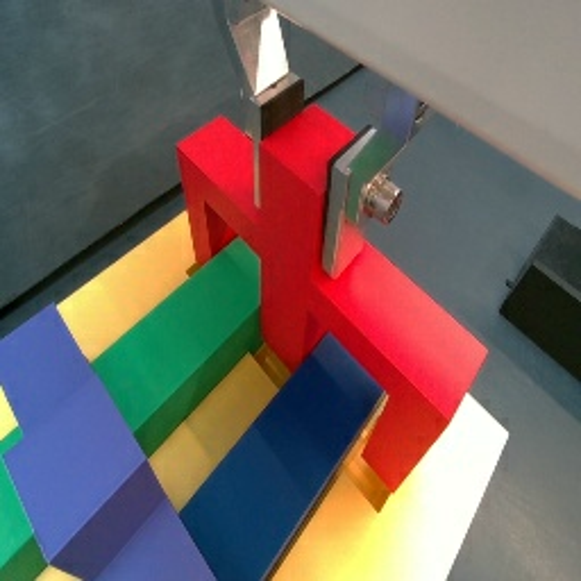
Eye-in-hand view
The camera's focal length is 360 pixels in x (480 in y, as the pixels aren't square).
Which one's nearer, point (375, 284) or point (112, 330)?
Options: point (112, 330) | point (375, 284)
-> point (375, 284)
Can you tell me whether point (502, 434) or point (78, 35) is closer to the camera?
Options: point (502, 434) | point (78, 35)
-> point (502, 434)
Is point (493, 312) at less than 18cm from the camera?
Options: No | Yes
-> No
